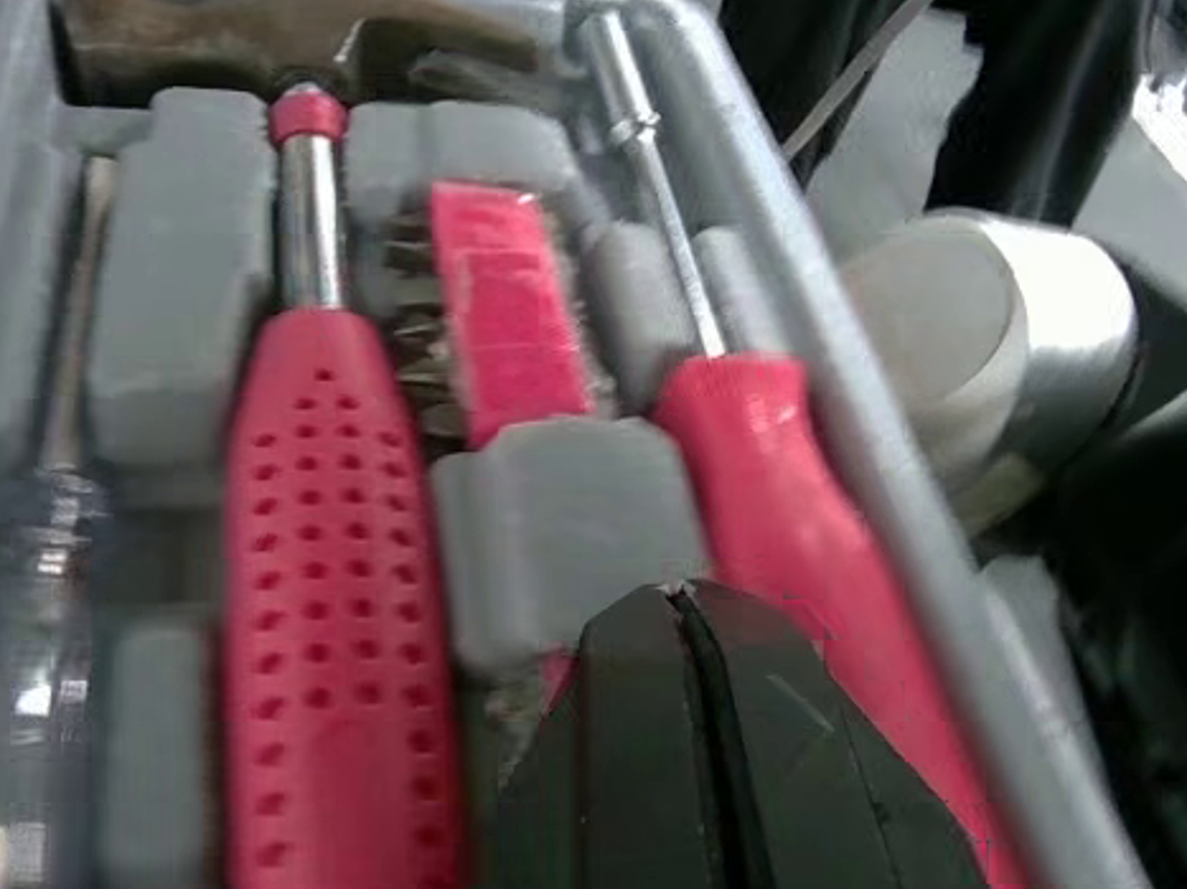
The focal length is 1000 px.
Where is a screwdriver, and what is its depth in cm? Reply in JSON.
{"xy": [339, 720], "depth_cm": 9.3}
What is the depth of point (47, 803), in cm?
8.8
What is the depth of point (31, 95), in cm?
13.9
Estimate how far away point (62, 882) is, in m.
0.09
